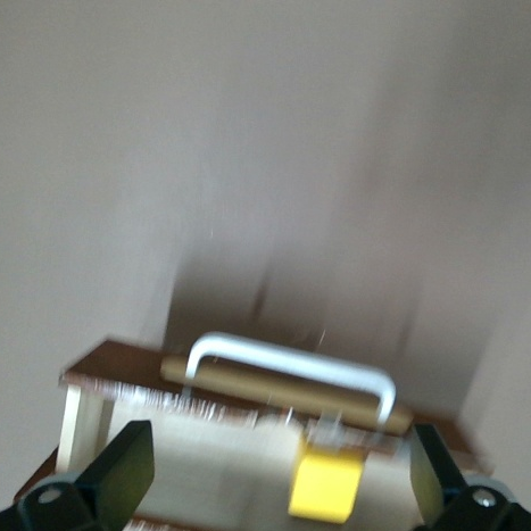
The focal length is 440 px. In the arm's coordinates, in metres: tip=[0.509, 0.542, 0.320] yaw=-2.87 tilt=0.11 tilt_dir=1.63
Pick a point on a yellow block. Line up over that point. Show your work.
Yellow block: at (326, 476)
Spot straight below the gripper: (309, 262)
Error right in the image ≈ 0.016 m
Error up in the image ≈ -0.170 m
Image right, in the arm's axes = (cos(yaw), sin(yaw)) = (cos(-2.87), sin(-2.87)) = (-0.963, -0.268)
Image up, in the arm's axes = (-sin(yaw), cos(yaw)) = (0.268, -0.963)
Move = error right · image right + error up · image up = 0.016 · (-0.963, -0.268) + (-0.170) · (0.268, -0.963) = (-0.061, 0.159) m
Goal = tip + move = (0.509, 0.542) + (-0.061, 0.159) = (0.448, 0.701) m
Distance to move = √((-0.061)² + 0.159²) = 0.170 m
Lined up already (within 0.02 m)? 0.170 ≥ 0.02, so no
